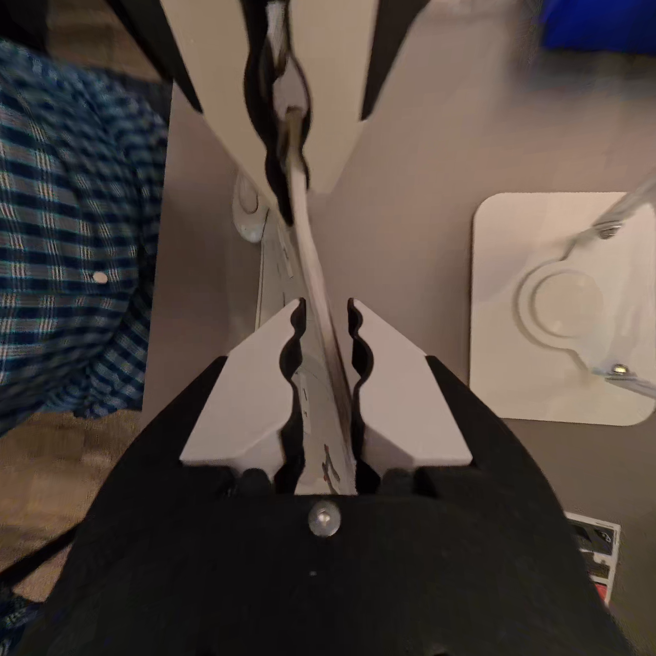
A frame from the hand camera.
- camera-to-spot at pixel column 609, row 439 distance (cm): 26.4
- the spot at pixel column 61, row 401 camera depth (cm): 35.4
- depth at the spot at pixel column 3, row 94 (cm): 18.4
